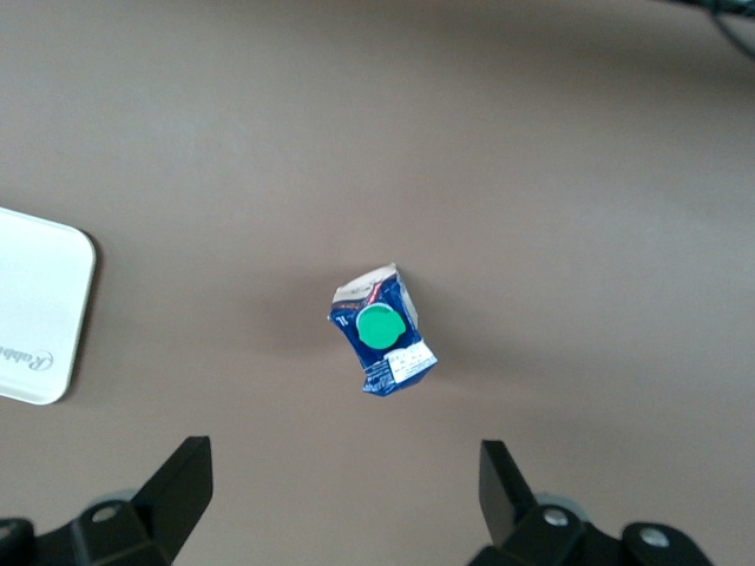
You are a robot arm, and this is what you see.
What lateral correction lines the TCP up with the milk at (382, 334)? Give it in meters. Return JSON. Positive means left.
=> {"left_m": -0.014}
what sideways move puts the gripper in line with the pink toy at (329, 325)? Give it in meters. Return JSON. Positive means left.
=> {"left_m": null}
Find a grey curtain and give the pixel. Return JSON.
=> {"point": null}
